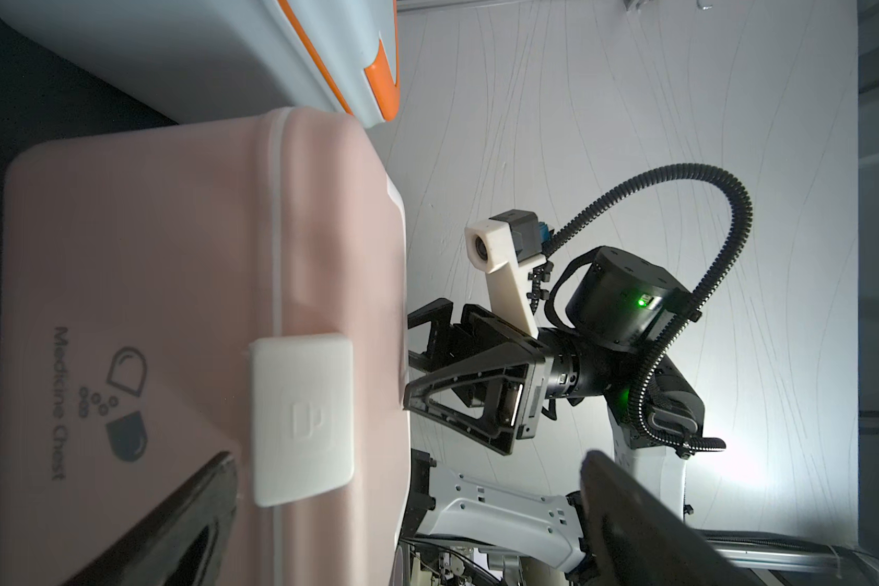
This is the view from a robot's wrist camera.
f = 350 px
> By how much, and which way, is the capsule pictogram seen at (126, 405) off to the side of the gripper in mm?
left 104
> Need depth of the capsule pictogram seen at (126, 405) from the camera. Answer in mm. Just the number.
129
